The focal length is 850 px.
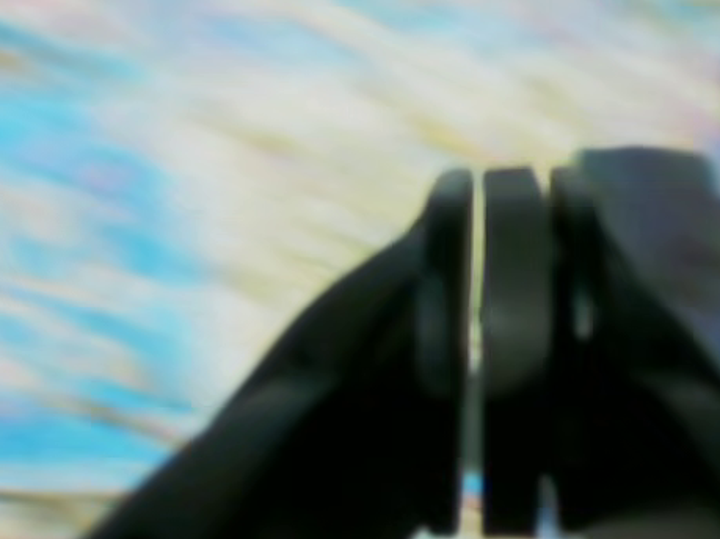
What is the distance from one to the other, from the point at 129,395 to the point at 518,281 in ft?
0.469

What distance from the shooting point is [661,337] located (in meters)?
0.082

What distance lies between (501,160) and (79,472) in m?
0.130

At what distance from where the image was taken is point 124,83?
7.84 inches

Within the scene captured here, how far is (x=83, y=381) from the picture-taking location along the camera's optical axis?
0.217 metres

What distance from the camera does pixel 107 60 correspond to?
7.85 inches

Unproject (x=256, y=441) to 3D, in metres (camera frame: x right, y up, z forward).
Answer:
(-0.008, -0.015, 0.075)

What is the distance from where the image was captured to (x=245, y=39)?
0.188 meters

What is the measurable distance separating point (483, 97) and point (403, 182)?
25 millimetres

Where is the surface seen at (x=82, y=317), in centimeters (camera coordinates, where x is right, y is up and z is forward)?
(-6.3, -1.1, 21.4)

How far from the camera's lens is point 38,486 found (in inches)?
8.97

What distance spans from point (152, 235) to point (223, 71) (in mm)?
41

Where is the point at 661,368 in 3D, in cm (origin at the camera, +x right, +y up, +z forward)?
(2.9, -1.0, 7.8)

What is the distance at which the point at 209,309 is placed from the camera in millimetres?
202

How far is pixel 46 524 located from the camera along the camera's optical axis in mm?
229

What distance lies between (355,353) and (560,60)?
103mm

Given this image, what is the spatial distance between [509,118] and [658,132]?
1.20 inches

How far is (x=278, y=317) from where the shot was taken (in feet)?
0.643
